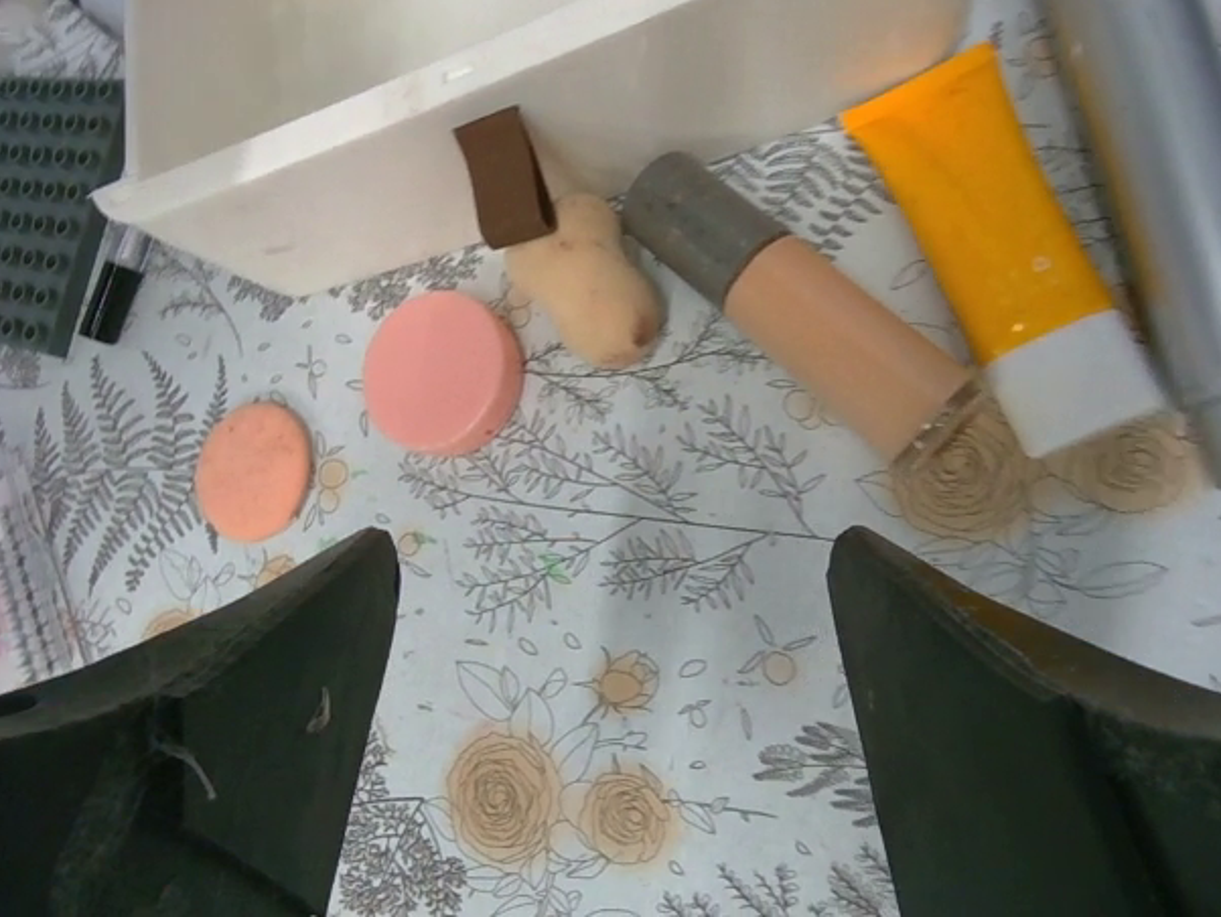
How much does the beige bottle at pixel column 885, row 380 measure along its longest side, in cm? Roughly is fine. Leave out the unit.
12
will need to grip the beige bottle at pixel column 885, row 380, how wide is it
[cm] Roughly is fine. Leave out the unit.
3
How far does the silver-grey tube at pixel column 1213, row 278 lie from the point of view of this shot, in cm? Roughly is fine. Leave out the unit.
20
